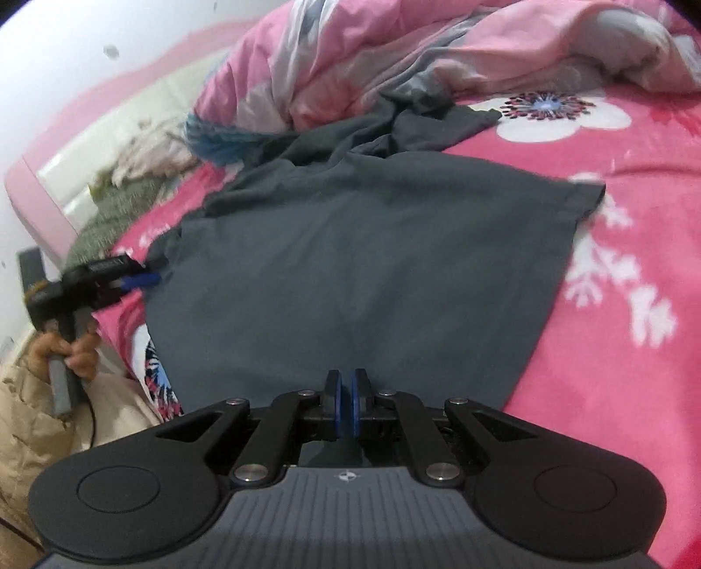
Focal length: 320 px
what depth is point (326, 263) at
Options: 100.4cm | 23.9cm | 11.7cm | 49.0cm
23.9cm
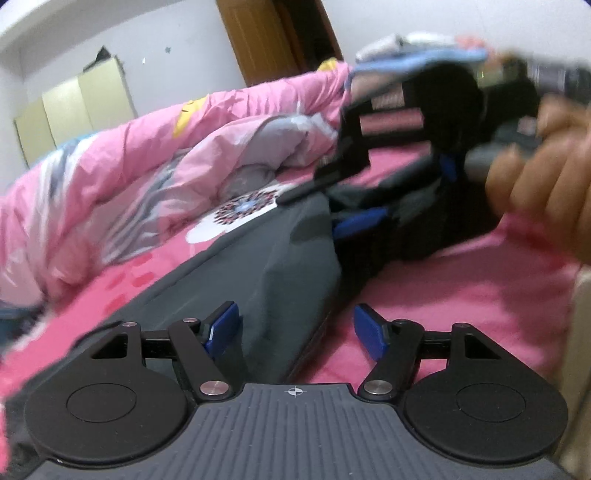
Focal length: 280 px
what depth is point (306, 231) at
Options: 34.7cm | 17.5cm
17.5cm
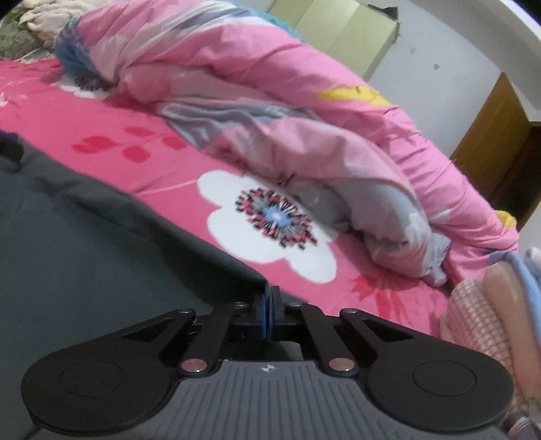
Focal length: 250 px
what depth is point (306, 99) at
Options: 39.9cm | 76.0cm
39.9cm
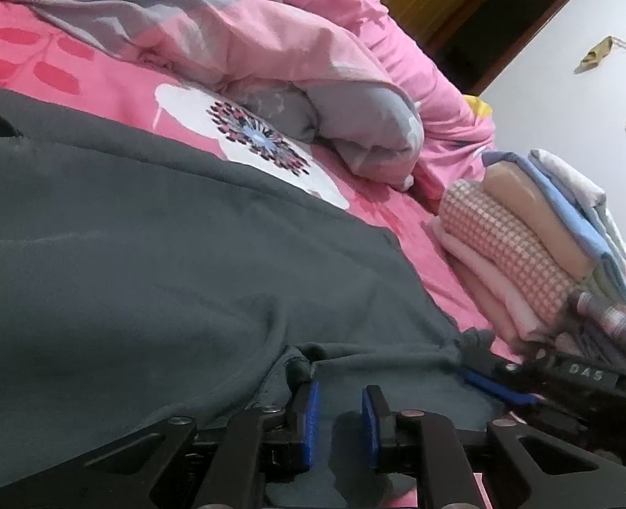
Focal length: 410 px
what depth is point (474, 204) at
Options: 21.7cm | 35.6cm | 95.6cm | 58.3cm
58.3cm
